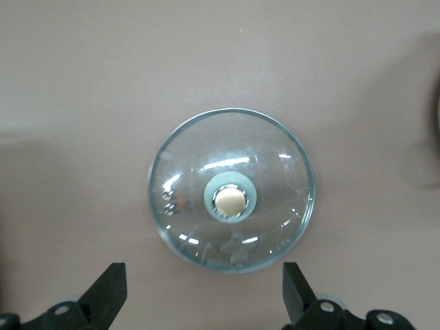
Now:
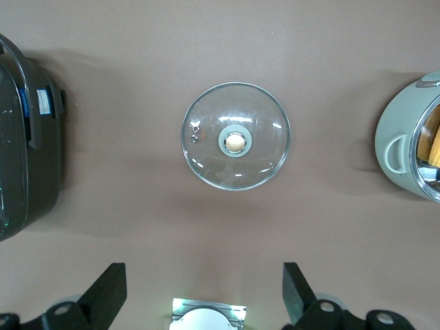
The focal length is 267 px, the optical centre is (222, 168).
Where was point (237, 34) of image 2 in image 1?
[192, 46]
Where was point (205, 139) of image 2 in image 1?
[186, 206]
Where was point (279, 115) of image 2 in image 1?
[285, 140]
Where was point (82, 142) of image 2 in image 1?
[13, 256]
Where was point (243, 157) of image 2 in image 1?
[250, 218]
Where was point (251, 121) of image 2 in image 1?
[246, 161]
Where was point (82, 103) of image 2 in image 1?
[0, 200]
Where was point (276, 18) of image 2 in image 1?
[241, 9]
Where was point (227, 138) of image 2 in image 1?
[216, 197]
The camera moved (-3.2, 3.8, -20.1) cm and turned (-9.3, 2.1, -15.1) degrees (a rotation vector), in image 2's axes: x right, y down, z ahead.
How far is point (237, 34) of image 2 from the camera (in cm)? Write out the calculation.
Match in image 1: (192, 46)
Lens distortion: small
Corrected for the turn = (192, 46) rotated by (9.3, -2.1, 15.1) degrees = (221, -17)
Parallax in y = -17 - 34 = -51 px
Pixels from centre = -17 - 168 = -185 px
Depth = (focal length * move down - pixels from centre * move ahead) / parallax = (267 * 3.8 - (-185) * (-20.1)) / (-51) = (1014.6 - 3718.5) / (-51) = -2703.9 / (-51) = 53.0 cm
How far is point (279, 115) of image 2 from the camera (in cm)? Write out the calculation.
Match in image 1: (285, 140)
Lens distortion: small
Corrected for the turn = (285, 140) rotated by (9.3, -2.1, 15.1) degrees = (287, 113)
Parallax in x = 287 - 279 = 8 px, too small to triangulate
Depth ≈ 57.3 cm
